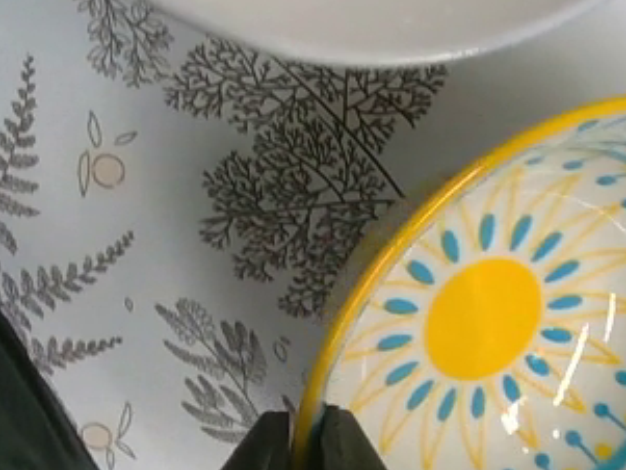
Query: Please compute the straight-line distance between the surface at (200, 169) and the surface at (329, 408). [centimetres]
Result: approx. 7 cm
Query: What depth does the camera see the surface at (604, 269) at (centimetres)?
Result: approx. 19 cm
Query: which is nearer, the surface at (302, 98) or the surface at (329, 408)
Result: the surface at (329, 408)
